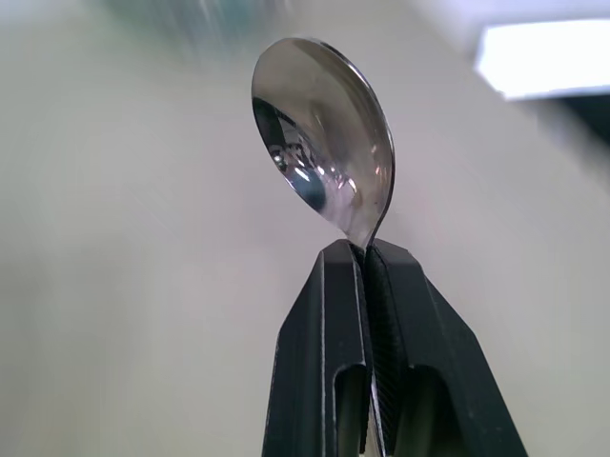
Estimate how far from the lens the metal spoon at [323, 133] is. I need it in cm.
10.1 centimetres
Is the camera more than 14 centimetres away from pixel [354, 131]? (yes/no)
no
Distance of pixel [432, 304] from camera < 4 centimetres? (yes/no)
no
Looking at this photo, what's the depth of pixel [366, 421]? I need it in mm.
64 millimetres
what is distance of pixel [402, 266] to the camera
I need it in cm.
7.6 centimetres
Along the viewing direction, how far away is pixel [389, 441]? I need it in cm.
6.7 centimetres
